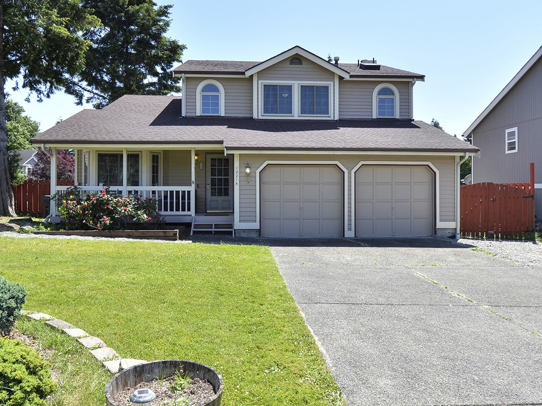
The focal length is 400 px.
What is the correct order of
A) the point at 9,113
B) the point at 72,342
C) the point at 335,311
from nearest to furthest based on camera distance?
the point at 72,342 < the point at 335,311 < the point at 9,113

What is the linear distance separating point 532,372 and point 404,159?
9.52 m

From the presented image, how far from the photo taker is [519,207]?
13791 mm

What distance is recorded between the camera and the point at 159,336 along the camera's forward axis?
166 inches

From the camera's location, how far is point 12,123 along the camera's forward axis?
42342 millimetres

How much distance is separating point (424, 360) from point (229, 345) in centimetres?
190

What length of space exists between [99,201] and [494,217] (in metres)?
12.8

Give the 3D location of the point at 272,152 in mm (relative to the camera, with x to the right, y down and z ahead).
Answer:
(59, -1522, 11926)

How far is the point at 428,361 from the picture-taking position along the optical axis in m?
3.90

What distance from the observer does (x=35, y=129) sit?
61.3m

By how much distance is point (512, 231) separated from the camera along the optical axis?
45.2ft

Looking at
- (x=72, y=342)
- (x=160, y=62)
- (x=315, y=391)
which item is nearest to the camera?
(x=315, y=391)

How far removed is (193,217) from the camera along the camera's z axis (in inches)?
508

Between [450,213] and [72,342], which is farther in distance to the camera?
[450,213]

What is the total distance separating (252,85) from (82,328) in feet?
39.0

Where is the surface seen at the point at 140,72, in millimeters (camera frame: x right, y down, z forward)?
(-8509, -8564, 26377)

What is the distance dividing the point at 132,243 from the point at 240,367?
6911 mm

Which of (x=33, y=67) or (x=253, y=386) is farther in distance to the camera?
(x=33, y=67)

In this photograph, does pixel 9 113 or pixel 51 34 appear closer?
pixel 51 34

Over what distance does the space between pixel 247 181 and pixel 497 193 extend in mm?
8670

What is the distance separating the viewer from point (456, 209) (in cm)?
1277

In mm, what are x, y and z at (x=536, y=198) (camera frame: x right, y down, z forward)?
(10690, -190, 15915)

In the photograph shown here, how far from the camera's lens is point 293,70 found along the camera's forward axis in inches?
571
